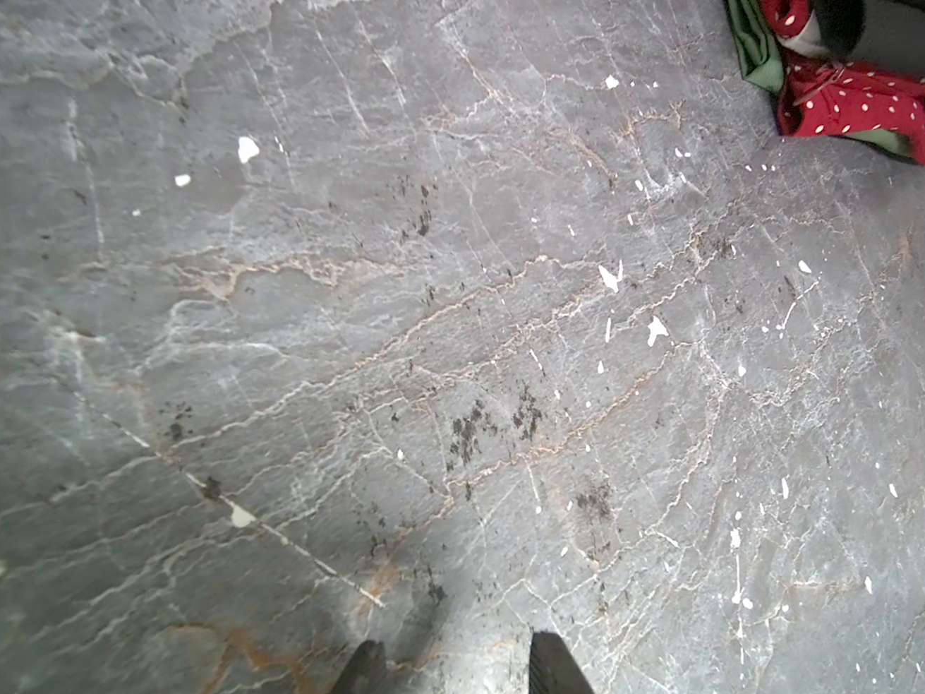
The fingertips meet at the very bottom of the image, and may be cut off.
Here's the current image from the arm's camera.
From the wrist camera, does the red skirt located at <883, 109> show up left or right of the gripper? Right
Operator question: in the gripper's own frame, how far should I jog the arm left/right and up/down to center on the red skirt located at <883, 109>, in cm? Right: 20.8 cm and up: 10.5 cm
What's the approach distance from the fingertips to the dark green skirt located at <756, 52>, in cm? 20.4 cm
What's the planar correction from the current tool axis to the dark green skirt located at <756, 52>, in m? Right: 0.139 m and up: 0.126 m
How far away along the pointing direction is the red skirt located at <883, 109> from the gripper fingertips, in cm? 20.5 cm
